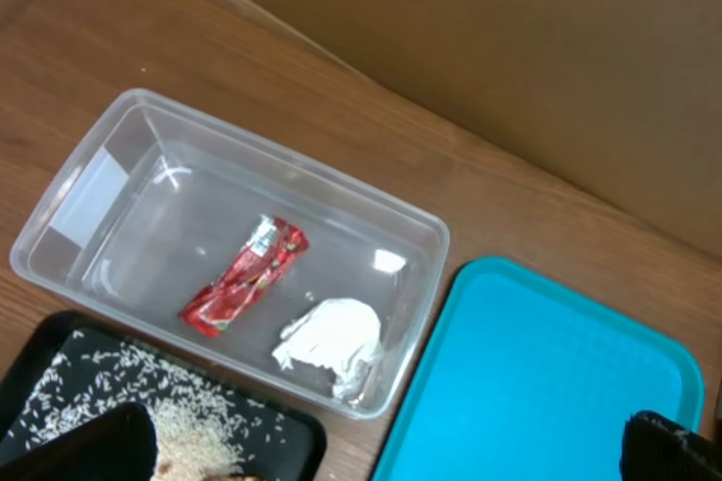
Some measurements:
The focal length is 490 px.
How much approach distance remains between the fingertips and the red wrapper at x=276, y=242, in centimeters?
36.5
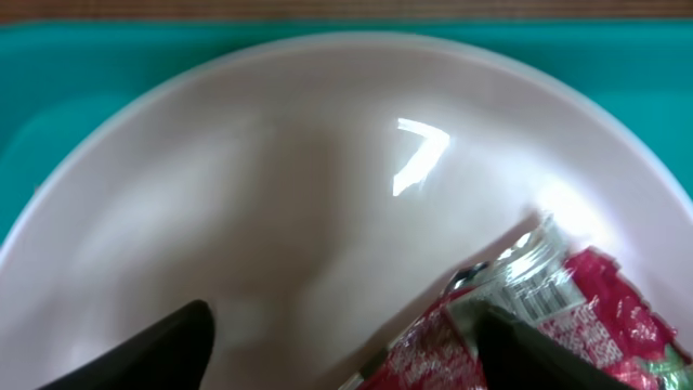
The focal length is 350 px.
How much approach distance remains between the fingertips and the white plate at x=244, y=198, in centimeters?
1.7
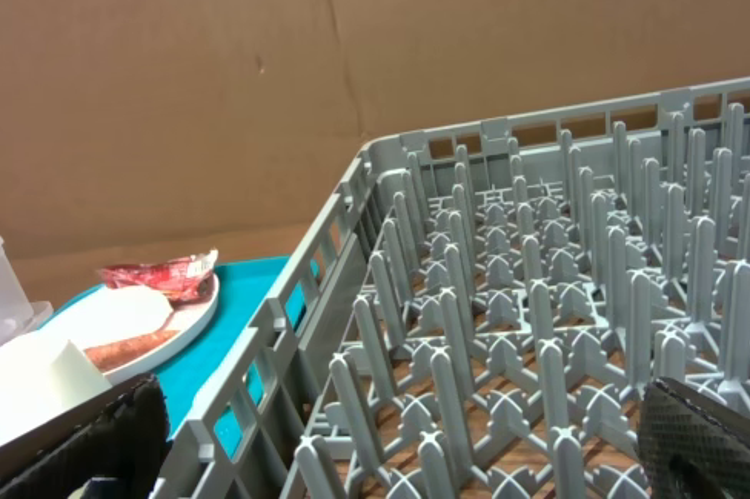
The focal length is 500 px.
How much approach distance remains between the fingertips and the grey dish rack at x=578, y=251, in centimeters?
32.8
